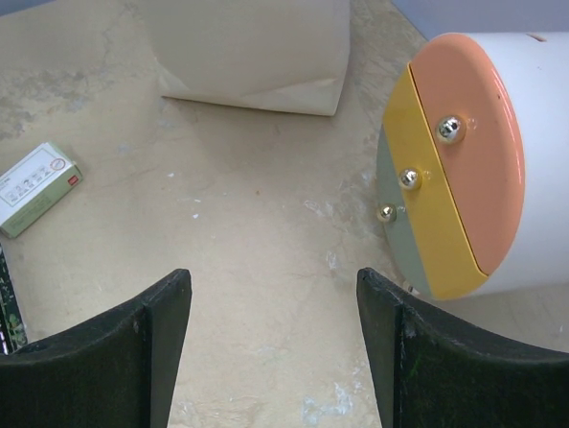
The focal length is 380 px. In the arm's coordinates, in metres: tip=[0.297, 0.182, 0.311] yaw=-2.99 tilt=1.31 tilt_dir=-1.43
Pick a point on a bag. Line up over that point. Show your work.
Bag: pixel (271, 55)
Where the gripper would land: (267, 358)
Gap right in the picture ≈ 0.002 m
Gap up in the picture ≈ 0.338 m
Picture right, in the arm's axes = (cos(yaw), sin(yaw)) = (cos(-2.99), sin(-2.99)) = (-0.989, -0.151)
Picture up, in the arm's axes = (-sin(yaw), cos(yaw)) = (0.151, -0.989)
Move = gap right × picture right + gap up × picture up = 0.002 × (-0.989, -0.151) + 0.338 × (0.151, -0.989) = (0.049, -0.335) m
Goal = tip + move = (0.297, 0.182) + (0.049, -0.335) = (0.346, -0.153) m
Length of the move = √(0.049² + (-0.335)²) = 0.339 m
Lined up before moving (within 0.02 m)? 0.339 ≥ 0.02, so no
